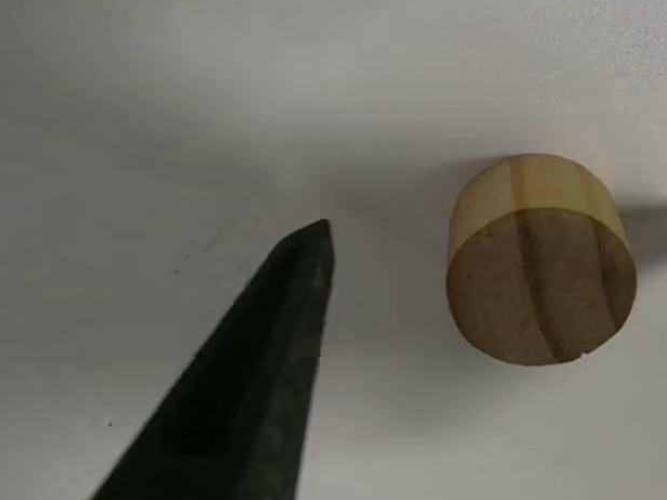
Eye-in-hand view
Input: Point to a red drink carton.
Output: red drink carton not visible
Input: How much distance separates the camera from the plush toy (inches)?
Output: no plush toy in this image
Input: What is the distance between the spot at pixel [476, 9] and the spot at pixel [151, 118], measured point to point (inches)?
Output: 2.4 in
Input: Given 3 in, is the spot at pixel [136, 192] nearer the camera than that? Write 1 for yes and 0 for no.
Output: 0
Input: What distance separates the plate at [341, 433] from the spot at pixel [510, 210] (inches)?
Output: plate not visible
Input: Find the small tan round chunk and give the pixel.
Output: [540, 263]
